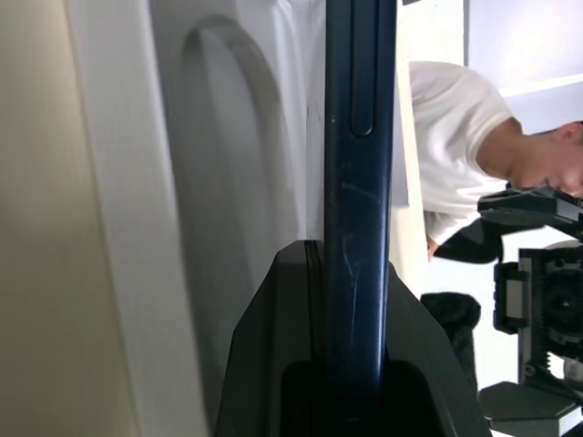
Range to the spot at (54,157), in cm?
6.8

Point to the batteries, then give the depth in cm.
No batteries visible.

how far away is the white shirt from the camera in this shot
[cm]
82.1

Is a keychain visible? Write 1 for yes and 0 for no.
0

